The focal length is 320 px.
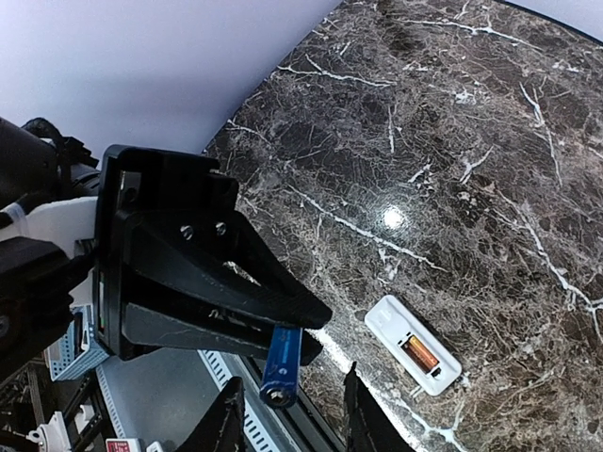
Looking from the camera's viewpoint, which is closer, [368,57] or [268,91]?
[368,57]

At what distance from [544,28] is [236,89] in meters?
0.632

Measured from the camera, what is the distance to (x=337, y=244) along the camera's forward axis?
1.454ft

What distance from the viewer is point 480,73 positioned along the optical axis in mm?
396

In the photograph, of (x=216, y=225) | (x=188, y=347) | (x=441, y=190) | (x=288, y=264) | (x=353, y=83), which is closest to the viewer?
(x=188, y=347)

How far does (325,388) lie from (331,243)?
0.198 metres

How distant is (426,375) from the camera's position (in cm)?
30.9

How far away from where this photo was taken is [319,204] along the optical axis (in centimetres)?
47.9

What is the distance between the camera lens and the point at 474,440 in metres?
0.269

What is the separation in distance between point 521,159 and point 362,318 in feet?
0.963

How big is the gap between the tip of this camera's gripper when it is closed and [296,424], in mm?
364

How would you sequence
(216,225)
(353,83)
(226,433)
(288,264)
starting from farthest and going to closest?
(353,83) → (288,264) → (216,225) → (226,433)

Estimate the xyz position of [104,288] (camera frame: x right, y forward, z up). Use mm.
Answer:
(-83, 123, -27)

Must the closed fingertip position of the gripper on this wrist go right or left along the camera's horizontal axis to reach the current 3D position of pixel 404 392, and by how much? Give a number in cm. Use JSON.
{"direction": "right", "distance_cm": 13.2}

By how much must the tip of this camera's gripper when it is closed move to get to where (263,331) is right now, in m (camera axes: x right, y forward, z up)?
(-0.012, 0.026, 0.011)

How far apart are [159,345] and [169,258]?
0.040m

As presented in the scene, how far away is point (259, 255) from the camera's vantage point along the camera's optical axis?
139mm

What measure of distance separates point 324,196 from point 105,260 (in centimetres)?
38.4

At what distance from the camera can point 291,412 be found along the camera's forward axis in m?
0.394

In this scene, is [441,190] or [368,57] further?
[368,57]

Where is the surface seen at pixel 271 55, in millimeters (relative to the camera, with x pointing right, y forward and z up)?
(-48, 665, 391)

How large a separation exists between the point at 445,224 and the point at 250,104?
46.9 centimetres

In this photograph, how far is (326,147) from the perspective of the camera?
50.5cm

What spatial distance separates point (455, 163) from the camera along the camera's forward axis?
385mm

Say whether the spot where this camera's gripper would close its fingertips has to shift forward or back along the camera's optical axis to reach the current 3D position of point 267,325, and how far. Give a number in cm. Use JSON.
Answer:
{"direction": "forward", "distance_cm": 2.8}

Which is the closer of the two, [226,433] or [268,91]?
[226,433]

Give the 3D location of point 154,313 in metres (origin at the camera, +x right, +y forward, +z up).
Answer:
(-0.053, 0.114, -0.033)
